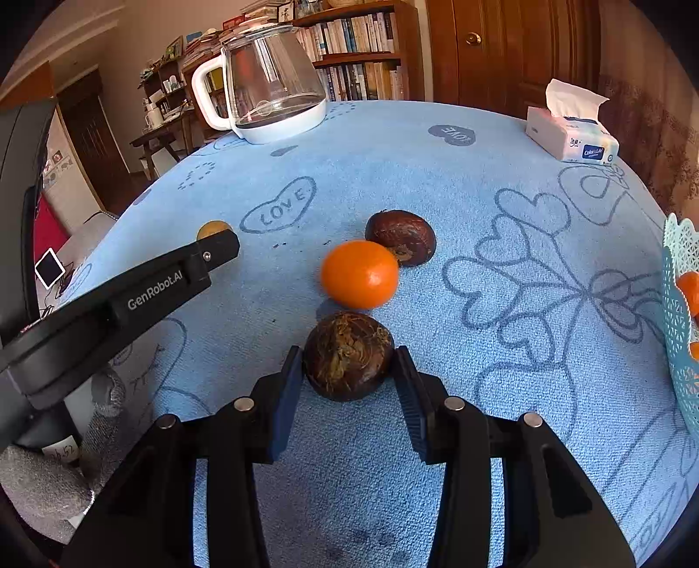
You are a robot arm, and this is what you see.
**Planning a pinch grasp on the large dark brown fruit at <348, 351>: how wide is it? (Unit: millimetres) A rough figure will do. Spell it out.**
Thirty-eight millimetres

